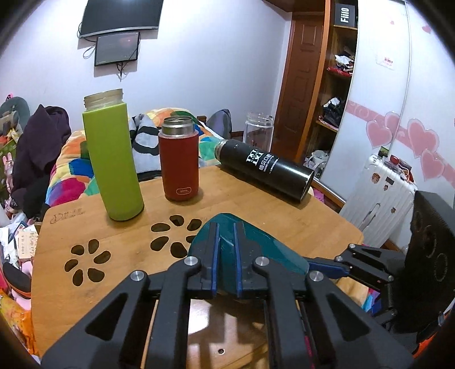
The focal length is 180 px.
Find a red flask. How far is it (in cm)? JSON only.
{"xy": [177, 137], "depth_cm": 22.3}
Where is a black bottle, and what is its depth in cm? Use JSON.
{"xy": [281, 174], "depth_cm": 29.1}
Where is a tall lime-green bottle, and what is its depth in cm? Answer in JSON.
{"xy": [105, 118], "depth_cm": 15.2}
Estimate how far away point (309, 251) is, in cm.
20.8
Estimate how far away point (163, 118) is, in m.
0.853
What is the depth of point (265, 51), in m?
1.763
